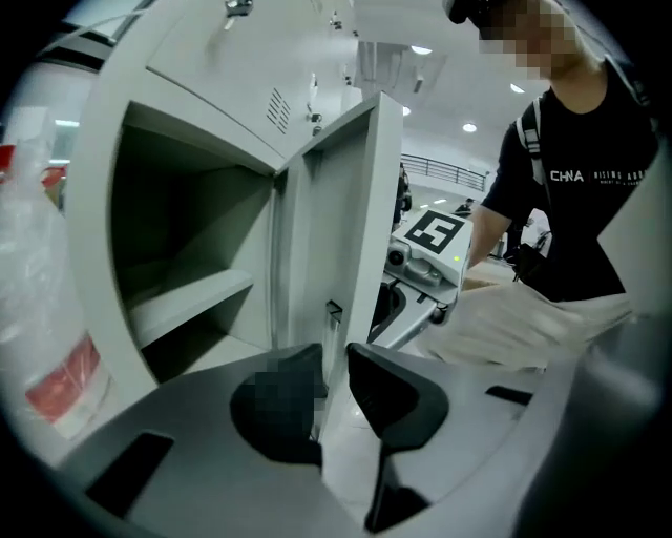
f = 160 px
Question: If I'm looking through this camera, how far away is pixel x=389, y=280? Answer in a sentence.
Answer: In this image, the depth of pixel x=389, y=280 is roughly 18.3 cm.

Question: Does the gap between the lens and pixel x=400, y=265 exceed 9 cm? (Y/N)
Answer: Y.

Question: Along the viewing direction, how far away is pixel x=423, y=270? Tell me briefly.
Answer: Measured from the camera, pixel x=423, y=270 is 16.3 cm away.

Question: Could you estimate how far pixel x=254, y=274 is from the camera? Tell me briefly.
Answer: The photo places pixel x=254, y=274 at a depth of 34.4 cm.

